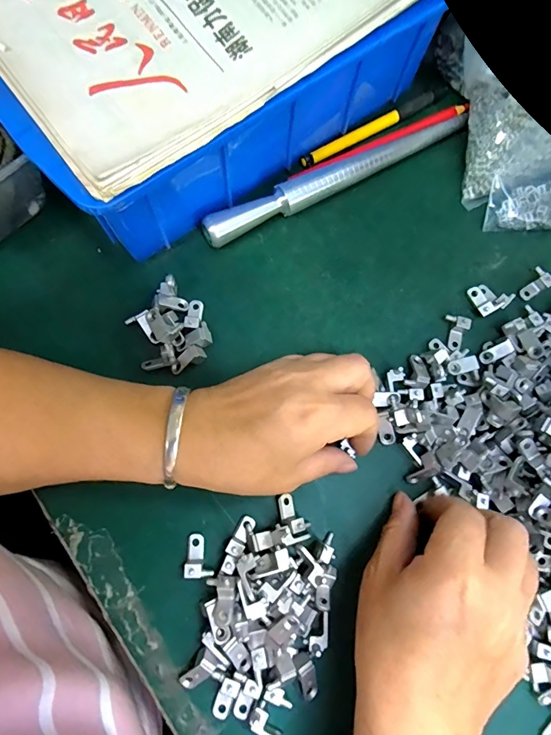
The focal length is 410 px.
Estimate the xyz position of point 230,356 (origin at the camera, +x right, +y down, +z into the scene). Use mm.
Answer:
(-31, -8, 287)

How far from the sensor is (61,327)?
0.301m

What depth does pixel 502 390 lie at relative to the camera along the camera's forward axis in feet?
0.870

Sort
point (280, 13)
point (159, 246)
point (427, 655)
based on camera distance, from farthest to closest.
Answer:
point (159, 246) > point (280, 13) > point (427, 655)

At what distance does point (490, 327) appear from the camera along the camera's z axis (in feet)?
0.967

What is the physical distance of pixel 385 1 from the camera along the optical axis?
0.229 m

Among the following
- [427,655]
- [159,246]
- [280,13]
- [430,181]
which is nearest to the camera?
[427,655]

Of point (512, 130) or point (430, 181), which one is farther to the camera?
point (430, 181)

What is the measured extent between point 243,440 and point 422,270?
7.66 inches

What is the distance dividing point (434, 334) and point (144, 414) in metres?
0.204

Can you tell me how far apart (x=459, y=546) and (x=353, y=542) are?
0.255 feet

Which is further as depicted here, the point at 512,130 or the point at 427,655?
the point at 512,130

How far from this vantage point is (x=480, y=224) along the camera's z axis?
317mm

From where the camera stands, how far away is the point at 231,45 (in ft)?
0.738

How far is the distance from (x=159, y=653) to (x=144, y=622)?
0.062 feet

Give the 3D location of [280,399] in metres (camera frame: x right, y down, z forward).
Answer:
(0.003, 0.016, 0.214)

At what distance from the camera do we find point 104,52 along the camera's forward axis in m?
0.223

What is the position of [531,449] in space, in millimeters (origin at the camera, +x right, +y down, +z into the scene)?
(159, 51, 255)

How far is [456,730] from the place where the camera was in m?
0.180

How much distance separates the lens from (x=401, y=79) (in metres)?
0.311

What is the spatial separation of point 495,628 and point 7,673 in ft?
0.704

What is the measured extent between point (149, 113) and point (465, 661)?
1.013ft

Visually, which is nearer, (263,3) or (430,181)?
(263,3)
